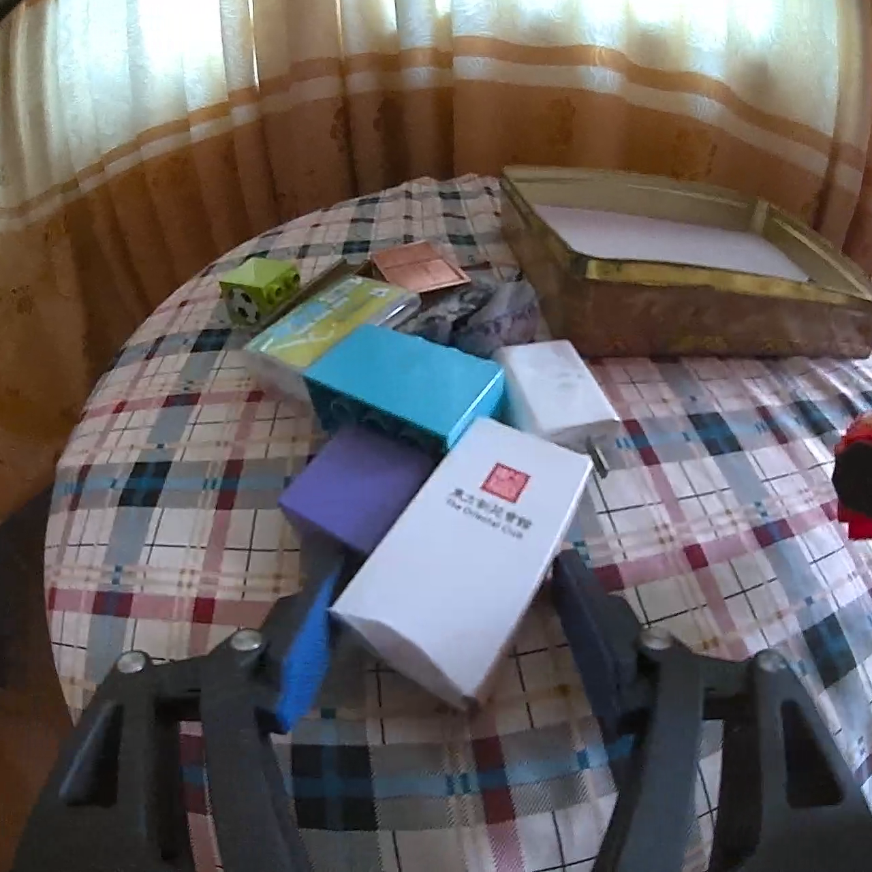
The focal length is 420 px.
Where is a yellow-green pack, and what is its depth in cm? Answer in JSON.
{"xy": [334, 321], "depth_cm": 17.7}
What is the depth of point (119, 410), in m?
0.169
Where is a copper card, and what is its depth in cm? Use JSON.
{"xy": [419, 266], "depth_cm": 22.9}
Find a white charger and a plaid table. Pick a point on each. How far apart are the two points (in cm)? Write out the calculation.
White charger: at (555, 389), depth ≈ 15.0 cm
Plaid table: at (702, 532), depth ≈ 13.0 cm
Offset in the image plane ≈ 7.4 cm
Depth offset = 15.0 - 13.0 = 2.0 cm
Total distance = √(offset in the image plane² + depth offset²) = √(7.4² + 2.0²) = 7.7 cm
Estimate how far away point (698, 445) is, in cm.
15.7
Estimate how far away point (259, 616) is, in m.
0.112
